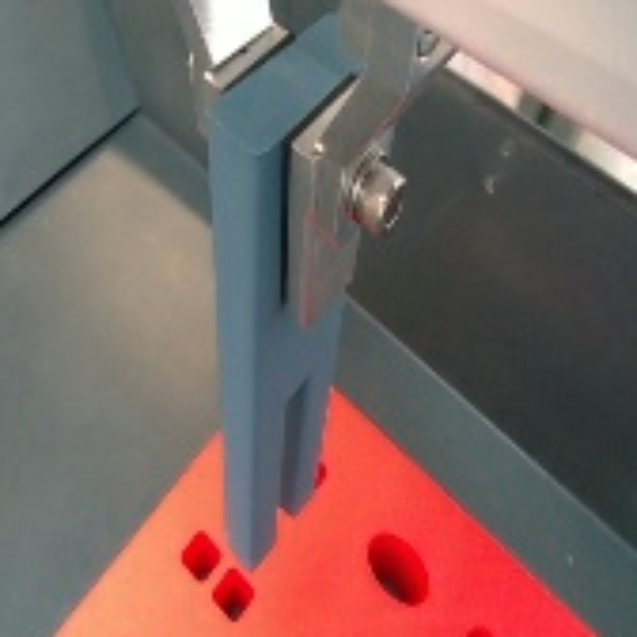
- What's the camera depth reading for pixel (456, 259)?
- 42.3 cm
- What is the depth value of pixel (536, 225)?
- 38.4 cm
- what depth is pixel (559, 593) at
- 39.2 cm
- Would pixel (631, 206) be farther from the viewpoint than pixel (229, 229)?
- yep
